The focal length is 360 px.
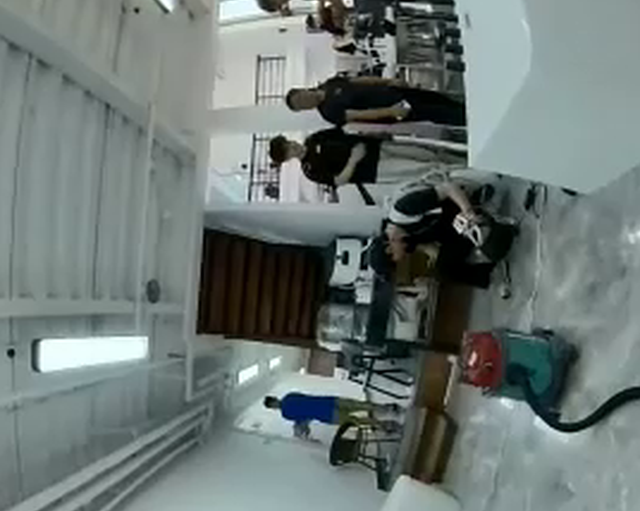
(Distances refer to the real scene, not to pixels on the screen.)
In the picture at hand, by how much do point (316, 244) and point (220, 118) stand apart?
7.064 feet

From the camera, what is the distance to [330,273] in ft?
15.000

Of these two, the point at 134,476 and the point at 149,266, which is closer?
the point at 134,476

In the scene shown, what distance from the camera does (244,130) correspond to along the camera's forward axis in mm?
3971

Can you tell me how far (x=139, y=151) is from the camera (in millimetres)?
3118

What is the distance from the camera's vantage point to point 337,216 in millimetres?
3948

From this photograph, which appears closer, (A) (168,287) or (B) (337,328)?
(A) (168,287)

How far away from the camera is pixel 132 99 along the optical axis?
268.3 cm

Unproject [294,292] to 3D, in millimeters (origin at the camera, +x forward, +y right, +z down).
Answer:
(5274, -341, 511)

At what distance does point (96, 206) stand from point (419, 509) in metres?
3.186

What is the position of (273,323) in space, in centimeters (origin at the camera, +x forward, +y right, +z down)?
(494.5, -60.9, 90.3)

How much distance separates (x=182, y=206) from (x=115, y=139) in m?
1.129

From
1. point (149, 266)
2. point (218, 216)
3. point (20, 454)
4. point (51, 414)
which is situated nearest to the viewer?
point (20, 454)

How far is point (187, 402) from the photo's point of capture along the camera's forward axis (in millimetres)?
3644

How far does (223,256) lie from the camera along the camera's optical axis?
443.2 centimetres

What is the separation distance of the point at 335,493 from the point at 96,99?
13.322 ft

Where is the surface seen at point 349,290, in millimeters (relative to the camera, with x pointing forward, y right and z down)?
(4664, 369, 413)

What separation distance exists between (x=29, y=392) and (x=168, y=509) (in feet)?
5.161

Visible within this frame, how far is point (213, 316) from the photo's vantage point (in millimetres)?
4260

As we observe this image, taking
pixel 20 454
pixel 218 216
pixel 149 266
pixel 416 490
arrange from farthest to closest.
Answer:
1. pixel 218 216
2. pixel 149 266
3. pixel 416 490
4. pixel 20 454

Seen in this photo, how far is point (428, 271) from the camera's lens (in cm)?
339.3

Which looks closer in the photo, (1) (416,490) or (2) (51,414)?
(2) (51,414)

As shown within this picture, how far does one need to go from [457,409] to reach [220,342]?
310.7 cm
